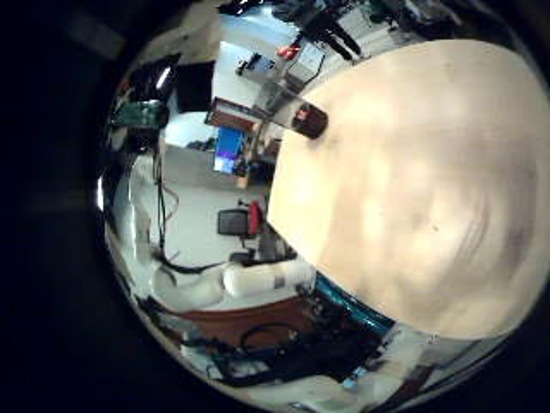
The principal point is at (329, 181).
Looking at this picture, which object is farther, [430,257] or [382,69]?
[382,69]

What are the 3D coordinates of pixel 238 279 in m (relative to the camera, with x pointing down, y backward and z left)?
(0.301, -0.276, 0.284)

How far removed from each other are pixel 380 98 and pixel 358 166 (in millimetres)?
201

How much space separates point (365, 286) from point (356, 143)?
0.368 meters

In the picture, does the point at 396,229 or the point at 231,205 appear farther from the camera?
the point at 231,205

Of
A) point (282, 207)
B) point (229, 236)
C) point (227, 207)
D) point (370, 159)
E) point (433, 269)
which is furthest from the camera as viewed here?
point (227, 207)

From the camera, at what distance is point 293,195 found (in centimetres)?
53.4

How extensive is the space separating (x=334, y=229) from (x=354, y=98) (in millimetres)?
412

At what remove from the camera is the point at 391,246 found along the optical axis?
9.22 inches

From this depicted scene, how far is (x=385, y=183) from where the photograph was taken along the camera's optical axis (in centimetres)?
26.8

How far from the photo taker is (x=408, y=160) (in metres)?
0.240

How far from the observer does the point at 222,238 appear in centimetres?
156.0

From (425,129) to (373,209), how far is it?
0.674 feet

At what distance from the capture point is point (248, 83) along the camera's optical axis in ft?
10.597

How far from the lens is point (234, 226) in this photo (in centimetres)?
173.7

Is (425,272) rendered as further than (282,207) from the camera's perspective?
No

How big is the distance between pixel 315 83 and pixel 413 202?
270.4 centimetres

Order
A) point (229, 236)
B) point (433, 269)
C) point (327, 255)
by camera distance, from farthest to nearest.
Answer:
1. point (229, 236)
2. point (327, 255)
3. point (433, 269)

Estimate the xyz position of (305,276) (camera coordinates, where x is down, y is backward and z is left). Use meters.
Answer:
(0.359, -0.418, 0.097)

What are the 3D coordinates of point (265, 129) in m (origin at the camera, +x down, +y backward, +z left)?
(-1.612, -3.570, 2.013)

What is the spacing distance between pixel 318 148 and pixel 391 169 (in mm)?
278

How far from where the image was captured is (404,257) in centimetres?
21.0

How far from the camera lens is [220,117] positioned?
9.629 feet
